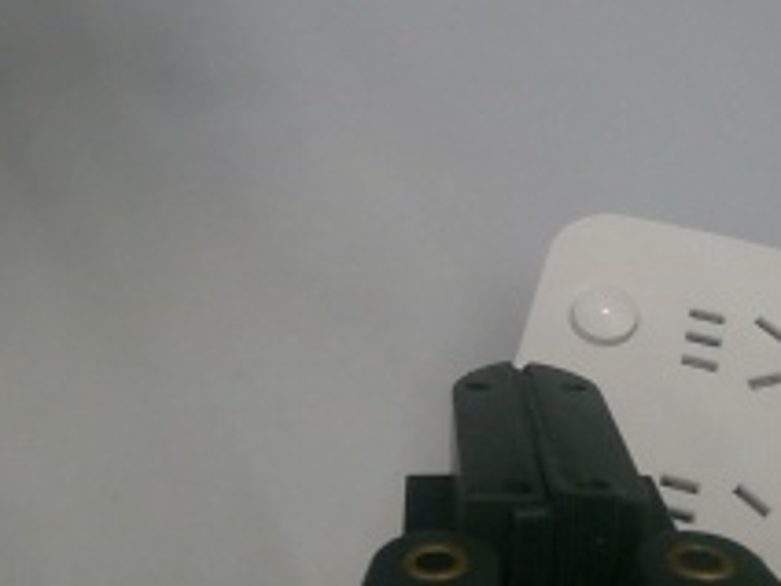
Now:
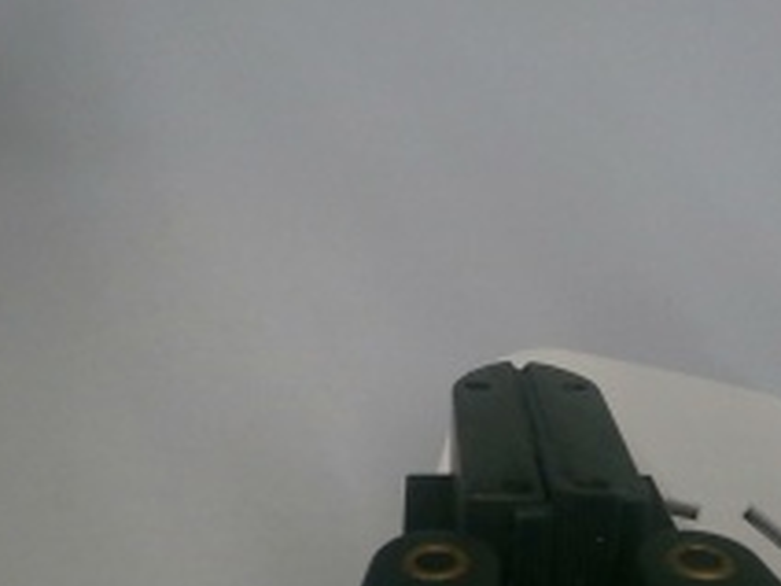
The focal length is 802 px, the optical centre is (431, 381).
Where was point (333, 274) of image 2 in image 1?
[432, 185]
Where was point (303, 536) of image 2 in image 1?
[417, 365]
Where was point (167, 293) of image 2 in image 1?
[301, 193]
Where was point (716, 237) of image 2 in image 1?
[730, 170]
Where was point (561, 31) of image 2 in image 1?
[607, 16]
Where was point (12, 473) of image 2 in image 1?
[186, 316]
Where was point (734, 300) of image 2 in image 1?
[744, 214]
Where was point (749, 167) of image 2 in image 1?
[756, 121]
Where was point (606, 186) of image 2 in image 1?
[644, 130]
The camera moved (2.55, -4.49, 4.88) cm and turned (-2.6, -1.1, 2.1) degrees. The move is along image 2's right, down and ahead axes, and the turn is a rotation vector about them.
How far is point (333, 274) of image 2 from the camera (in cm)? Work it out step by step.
Match in image 1: (432, 185)
Lens distortion: small
With the camera's turn undone = (432, 185) rotated by (2.6, 1.1, -2.1) degrees = (440, 146)
Shift in y = 146 - 274 = -128 px
Pixels from centre = 146 - 381 = -235 px
Depth = (focal length * move down - pixels from centre * move ahead) / shift = (802 * (-4.49) - (-235) * 4.88) / (-128) = (-3600.98 - (-1146.8)) / (-128) = -2454.18 / (-128) = 19.2 cm
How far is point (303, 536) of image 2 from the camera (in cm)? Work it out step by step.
Match in image 1: (417, 365)
Lens distortion: small
With the camera's turn undone = (417, 365) rotated by (2.6, 1.1, -2.1) degrees = (431, 329)
Shift in y = 329 - 536 = -207 px
Pixels from centre = 329 - 381 = -52 px
Depth = (focal length * move down - pixels from centre * move ahead) / shift = (802 * (-4.49) - (-52) * 4.88) / (-207) = (-3600.98 - (-253.76)) / (-207) = -3347.22 / (-207) = 16.2 cm
